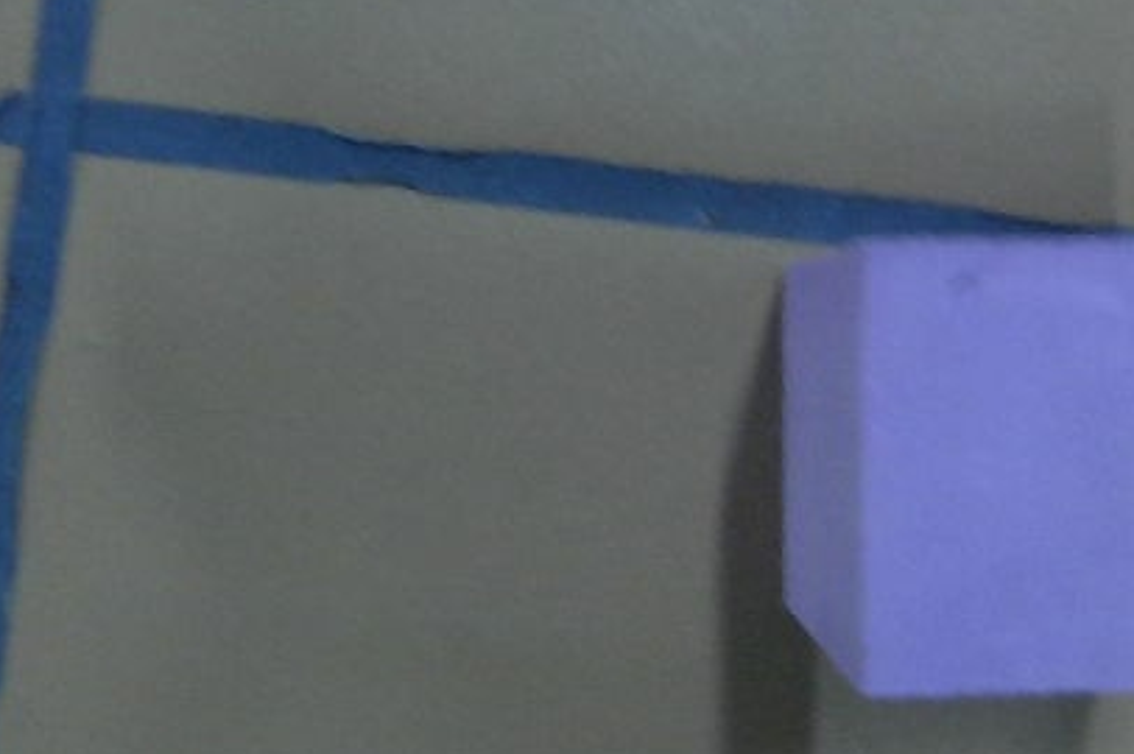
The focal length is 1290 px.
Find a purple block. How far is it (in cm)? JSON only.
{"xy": [1054, 437], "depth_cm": 16.7}
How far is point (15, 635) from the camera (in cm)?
22.0
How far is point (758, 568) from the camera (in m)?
0.23
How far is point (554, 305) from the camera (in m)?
0.22
